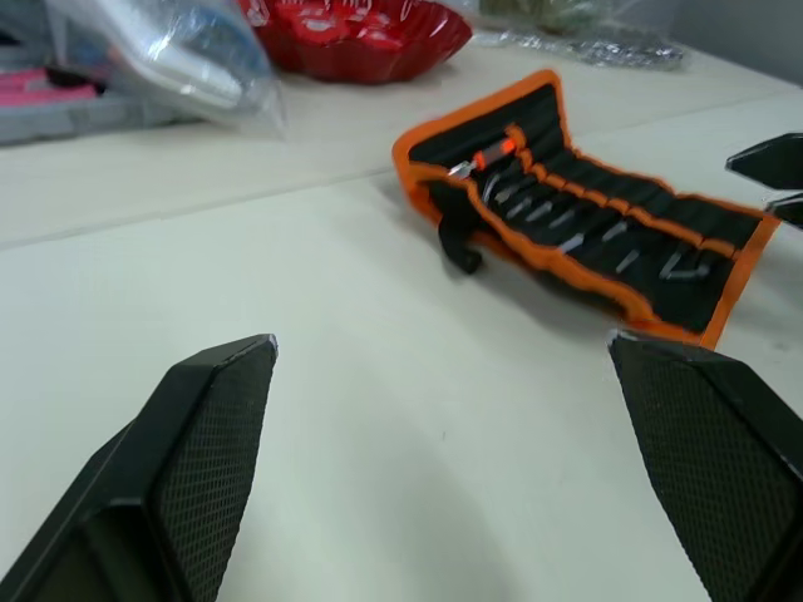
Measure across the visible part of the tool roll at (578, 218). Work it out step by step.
Physical size ≈ 19.4 cm
Opposite edges: (432, 122), (727, 315)
Apparent size = √((727 - 432)² + (315 - 122)²) = 353 px
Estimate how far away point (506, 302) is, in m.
0.242
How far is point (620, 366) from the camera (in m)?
0.100
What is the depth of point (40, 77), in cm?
31.8
